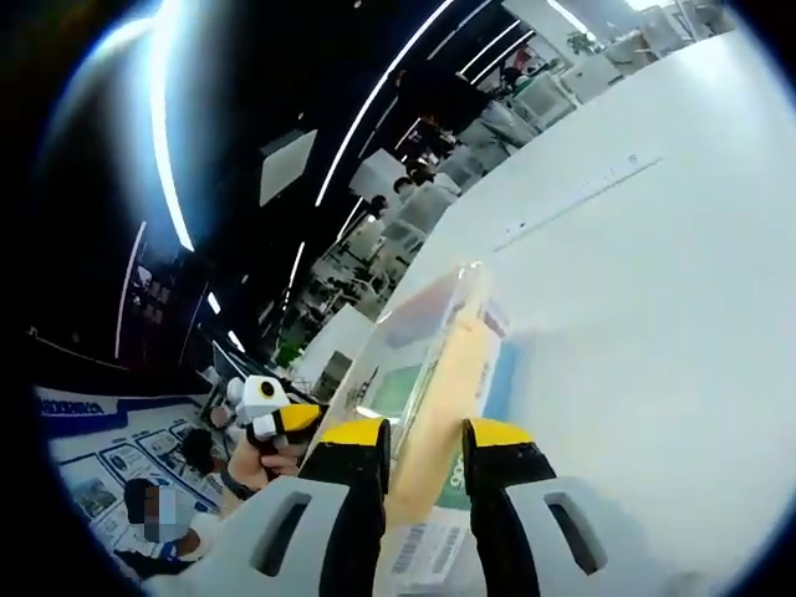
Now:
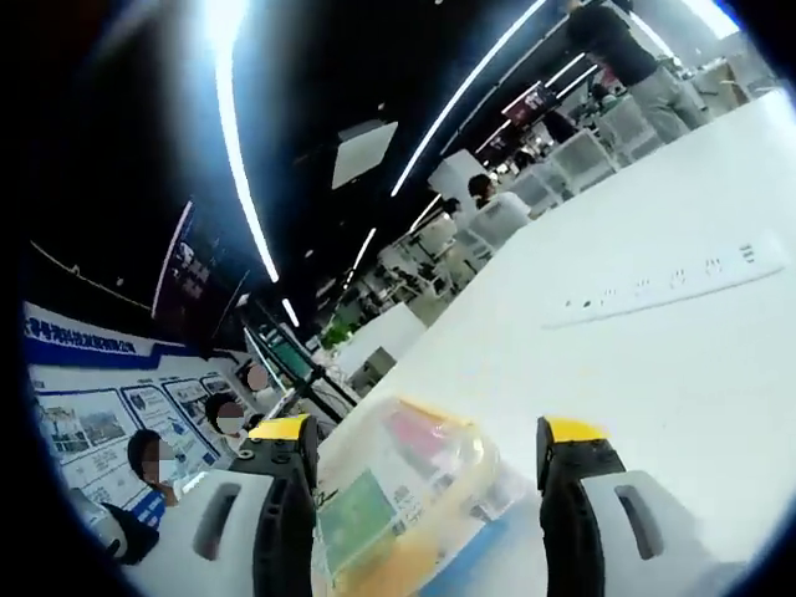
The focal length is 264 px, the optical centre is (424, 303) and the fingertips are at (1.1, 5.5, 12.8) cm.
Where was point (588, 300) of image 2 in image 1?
[523, 222]
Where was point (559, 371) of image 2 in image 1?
[513, 270]
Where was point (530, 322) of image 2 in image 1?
[482, 252]
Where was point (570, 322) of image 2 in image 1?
[512, 240]
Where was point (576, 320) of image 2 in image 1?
[517, 237]
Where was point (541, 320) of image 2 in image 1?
[491, 247]
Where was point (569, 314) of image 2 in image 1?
[510, 236]
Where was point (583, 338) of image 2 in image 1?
[526, 244]
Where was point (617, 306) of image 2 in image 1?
[546, 217]
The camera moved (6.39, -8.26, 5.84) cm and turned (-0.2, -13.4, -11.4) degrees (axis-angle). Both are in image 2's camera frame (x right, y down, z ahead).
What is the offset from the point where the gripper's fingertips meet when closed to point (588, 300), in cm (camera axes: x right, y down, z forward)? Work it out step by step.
Same point in image 1: (523, 222)
Lens distortion: too large to triangulate
Depth by eye ~ 27.6 cm
Right of the camera ~ 20.0 cm
Down from the camera ~ -0.4 cm
From the fingertips = (right, down, depth) - fingertips = (20.0, -0.4, 27.6) - (1.1, 5.5, 12.8) = (18.9, -5.9, 14.8) cm
Between the fingers? no
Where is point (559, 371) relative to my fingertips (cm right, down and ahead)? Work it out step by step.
Same point in image 1: (513, 270)
Lens distortion: too large to triangulate
Depth by eye ~ 22.9 cm
Right of the camera ~ 13.2 cm
Down from the camera ~ 6.7 cm
From the fingertips = (right, down, depth) - fingertips = (13.2, 6.7, 22.9) - (1.1, 5.5, 12.8) = (12.1, 1.2, 10.1) cm
Between the fingers? no
